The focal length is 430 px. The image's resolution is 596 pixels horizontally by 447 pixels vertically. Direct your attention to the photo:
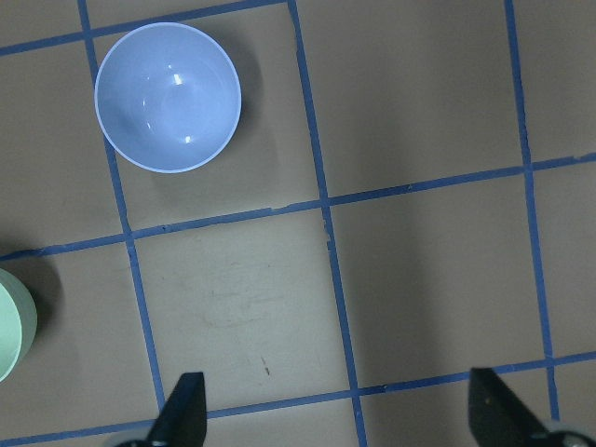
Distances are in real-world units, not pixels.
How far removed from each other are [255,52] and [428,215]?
279 millimetres

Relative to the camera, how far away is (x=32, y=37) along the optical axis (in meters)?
0.505

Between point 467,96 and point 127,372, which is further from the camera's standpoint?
point 127,372

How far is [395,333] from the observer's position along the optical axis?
0.529 m

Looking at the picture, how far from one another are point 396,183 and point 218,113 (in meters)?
0.222

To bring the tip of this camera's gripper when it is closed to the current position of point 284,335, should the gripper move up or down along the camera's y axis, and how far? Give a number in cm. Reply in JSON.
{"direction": "down", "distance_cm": 7.9}

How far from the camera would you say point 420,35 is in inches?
19.51

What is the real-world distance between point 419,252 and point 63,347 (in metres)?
0.456

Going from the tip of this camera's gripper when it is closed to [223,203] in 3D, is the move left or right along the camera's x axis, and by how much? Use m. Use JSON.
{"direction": "left", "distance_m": 0.105}

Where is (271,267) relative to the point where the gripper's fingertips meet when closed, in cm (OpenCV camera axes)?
(-4.8, -0.6, 36.5)

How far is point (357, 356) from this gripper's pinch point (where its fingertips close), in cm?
39.1

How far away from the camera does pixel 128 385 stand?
54.2cm

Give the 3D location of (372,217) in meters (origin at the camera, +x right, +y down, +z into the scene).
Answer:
(0.087, -0.009, 0.516)

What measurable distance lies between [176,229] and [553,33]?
494mm

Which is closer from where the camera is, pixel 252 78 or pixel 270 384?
pixel 252 78

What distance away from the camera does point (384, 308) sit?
0.526 m

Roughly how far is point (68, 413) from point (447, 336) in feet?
1.596

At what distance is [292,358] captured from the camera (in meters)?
0.535

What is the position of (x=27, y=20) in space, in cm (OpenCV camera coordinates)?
(-32.0, -24.1, 50.4)

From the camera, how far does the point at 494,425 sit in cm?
12.5

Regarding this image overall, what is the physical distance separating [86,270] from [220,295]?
0.168 meters

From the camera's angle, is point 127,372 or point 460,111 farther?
point 127,372

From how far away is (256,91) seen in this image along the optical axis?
0.505 m

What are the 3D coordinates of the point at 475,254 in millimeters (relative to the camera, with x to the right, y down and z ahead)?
(209, 35, 517)

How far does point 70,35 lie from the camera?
50.4 cm
